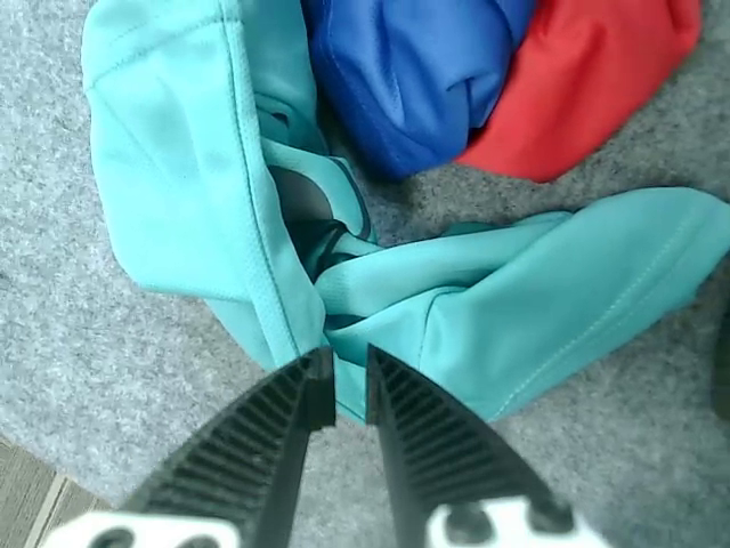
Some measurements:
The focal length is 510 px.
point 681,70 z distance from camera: 0.191m.
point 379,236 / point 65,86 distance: 0.165m.
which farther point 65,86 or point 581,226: Point 65,86.
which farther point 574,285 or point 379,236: Point 379,236.
